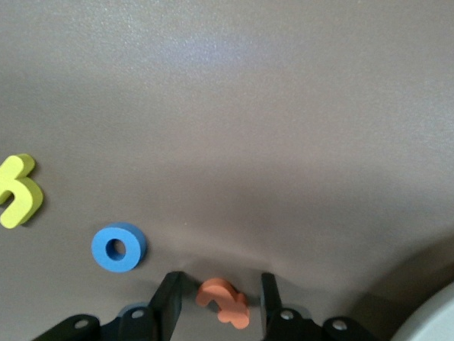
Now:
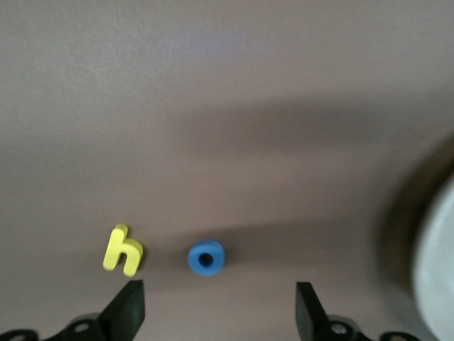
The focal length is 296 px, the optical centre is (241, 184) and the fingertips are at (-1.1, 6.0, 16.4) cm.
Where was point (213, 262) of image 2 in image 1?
[125, 256]
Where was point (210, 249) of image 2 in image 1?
[128, 238]
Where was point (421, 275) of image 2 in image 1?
out of view
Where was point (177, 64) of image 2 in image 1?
out of view
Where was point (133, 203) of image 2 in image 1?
[57, 134]
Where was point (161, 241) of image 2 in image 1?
[72, 201]
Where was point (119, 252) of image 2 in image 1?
[5, 189]
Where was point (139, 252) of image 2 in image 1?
[33, 200]
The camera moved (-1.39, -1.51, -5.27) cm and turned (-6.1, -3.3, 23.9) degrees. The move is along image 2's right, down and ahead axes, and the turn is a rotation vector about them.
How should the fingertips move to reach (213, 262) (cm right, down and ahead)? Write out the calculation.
Same point in image 1: (125, 256)
Lens distortion: small
Without the rotation = (125, 256) rotated by (6.1, 3.3, -23.9) degrees = (177, 259)
Parallax in x = 177 - 213 = -36 px
Pixels from centre = 177 - 241 = -64 px
Depth = (focal length * move right - pixels from centre * move ahead) / parallax = (296 * (-1.39) - (-64) * (-5.27)) / (-36) = (-411.44 - 337.28) / (-36) = -748.72 / (-36) = 20.8 cm
Right of the camera = (x - centre x) * depth / focal length = (213 - 241) * 20.8 / 296 = -2.0 cm
Down from the camera = (y - centre y) * depth / focal length = (262 - 184) * 20.8 / 296 = 5.5 cm
Offset = (right, down, depth) - fingertips = (-2.0, 5.5, 20.8) - (-1.1, 6.0, 16.4) = (-0.9, -0.5, 4.4) cm
Would the fingertips close on that exact spot? no
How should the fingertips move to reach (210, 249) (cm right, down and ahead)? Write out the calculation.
Same point in image 1: (128, 238)
Lens distortion: small
Without the rotation = (128, 238) rotated by (6.1, 3.3, -23.9) degrees = (173, 242)
Parallax in x = 173 - 210 = -37 px
Pixels from centre = 173 - 241 = -68 px
Depth = (focal length * move right - pixels from centre * move ahead) / parallax = (296 * (-1.39) - (-68) * (-5.27)) / (-37) = (-411.44 - 358.36) / (-37) = -769.8 / (-37) = 20.8 cm
Right of the camera = (x - centre x) * depth / focal length = (210 - 241) * 20.8 / 296 = -2.2 cm
Down from the camera = (y - centre y) * depth / focal length = (249 - 184) * 20.8 / 296 = 4.6 cm
Offset = (right, down, depth) - fingertips = (-2.2, 4.6, 20.8) - (-1.1, 6.0, 16.4) = (-1.1, -1.4, 4.4) cm
Would the fingertips close on that exact spot? no
